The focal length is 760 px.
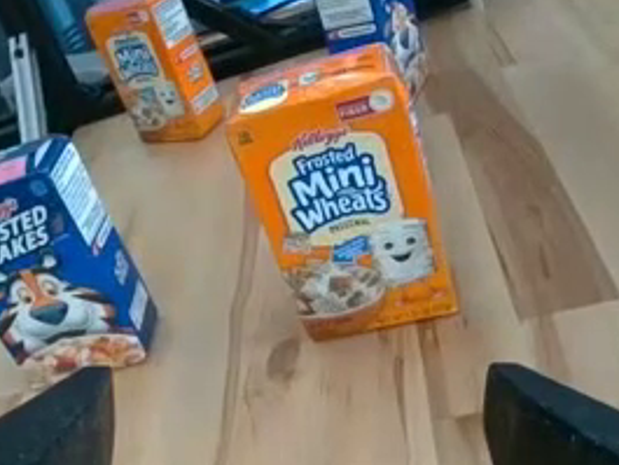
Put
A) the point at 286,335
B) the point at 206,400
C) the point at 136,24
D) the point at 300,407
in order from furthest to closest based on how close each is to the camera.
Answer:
the point at 136,24
the point at 286,335
the point at 206,400
the point at 300,407

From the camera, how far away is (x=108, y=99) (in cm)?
78.5

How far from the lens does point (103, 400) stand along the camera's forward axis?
95 mm

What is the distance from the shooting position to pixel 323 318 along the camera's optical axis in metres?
0.368

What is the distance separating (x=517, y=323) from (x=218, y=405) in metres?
0.142

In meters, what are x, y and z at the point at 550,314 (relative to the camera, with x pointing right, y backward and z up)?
(0.104, -0.343, -0.036)

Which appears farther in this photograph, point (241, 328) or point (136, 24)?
point (136, 24)

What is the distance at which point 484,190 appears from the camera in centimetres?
44.3

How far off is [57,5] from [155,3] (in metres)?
0.225

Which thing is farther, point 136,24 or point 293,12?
point 293,12

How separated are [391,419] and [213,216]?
0.796ft

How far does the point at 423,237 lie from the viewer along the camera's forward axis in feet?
1.101

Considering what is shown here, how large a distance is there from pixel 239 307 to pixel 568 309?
171 millimetres

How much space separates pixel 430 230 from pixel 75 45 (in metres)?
0.580

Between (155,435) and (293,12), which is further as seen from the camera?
(293,12)

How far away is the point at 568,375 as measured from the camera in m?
0.310

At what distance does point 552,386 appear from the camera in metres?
0.099

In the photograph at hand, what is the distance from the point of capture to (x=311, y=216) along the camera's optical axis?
33.6cm

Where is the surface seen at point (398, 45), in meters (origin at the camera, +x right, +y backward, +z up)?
(0.060, -0.547, 0.131)

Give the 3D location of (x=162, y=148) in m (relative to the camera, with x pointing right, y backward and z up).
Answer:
(-0.131, -0.661, 0.073)

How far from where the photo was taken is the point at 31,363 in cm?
40.1

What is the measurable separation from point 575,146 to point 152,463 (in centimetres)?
29.6

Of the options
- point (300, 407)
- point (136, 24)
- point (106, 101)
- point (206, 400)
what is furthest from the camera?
point (106, 101)
